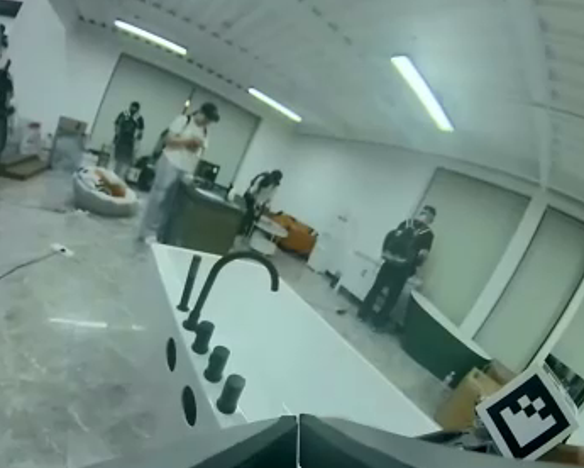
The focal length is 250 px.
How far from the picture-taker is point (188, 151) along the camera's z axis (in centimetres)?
261.6

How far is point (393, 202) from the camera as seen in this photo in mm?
4193

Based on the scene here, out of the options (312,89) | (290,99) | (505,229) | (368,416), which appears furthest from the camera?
(290,99)

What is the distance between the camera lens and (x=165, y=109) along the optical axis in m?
5.143

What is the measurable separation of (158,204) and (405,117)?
3.487 meters

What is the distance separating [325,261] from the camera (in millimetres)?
4585

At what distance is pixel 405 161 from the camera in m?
4.246

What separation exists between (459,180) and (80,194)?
16.847ft

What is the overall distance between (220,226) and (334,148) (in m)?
3.834

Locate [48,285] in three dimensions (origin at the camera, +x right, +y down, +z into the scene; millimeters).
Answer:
(-1553, 246, 1241)

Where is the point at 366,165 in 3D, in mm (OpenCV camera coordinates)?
(1368, -1300, 4747)

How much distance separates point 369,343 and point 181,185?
2.635m

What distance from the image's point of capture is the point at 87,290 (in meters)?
1.398

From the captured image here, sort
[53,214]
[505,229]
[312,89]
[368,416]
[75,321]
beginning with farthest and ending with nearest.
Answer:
[312,89]
[505,229]
[53,214]
[75,321]
[368,416]

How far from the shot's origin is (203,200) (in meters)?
2.184

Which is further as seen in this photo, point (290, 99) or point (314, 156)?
point (314, 156)

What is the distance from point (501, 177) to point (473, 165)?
46.7cm

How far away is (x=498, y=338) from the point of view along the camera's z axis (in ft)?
8.602

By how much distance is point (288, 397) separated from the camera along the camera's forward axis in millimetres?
1075

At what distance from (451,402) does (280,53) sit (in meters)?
4.605

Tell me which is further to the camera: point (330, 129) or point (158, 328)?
point (330, 129)

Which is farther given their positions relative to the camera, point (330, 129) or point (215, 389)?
point (330, 129)

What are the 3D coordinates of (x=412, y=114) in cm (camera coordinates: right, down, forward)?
(165.9, -173.1, 341.2)
